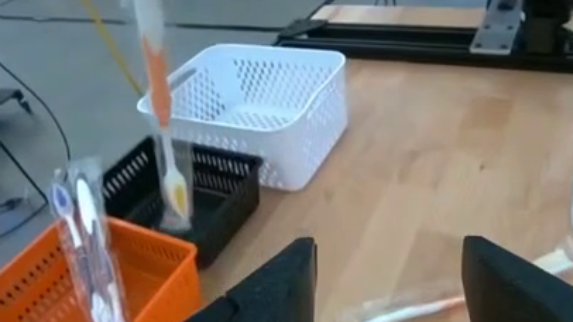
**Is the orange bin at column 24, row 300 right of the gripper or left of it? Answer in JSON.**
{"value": "left"}

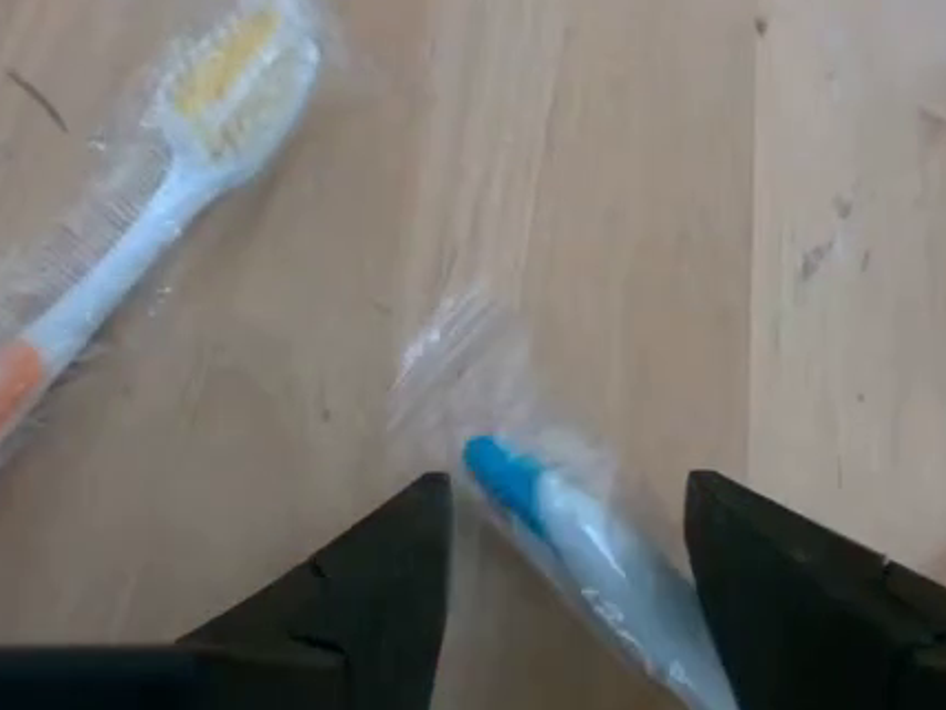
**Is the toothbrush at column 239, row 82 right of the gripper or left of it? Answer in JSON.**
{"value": "left"}

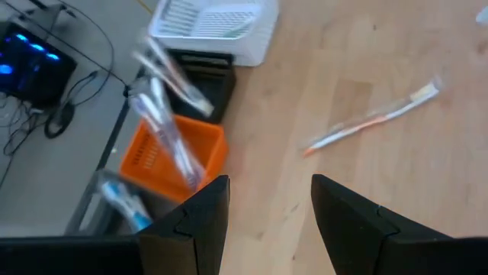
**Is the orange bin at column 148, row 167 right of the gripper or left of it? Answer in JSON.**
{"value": "left"}

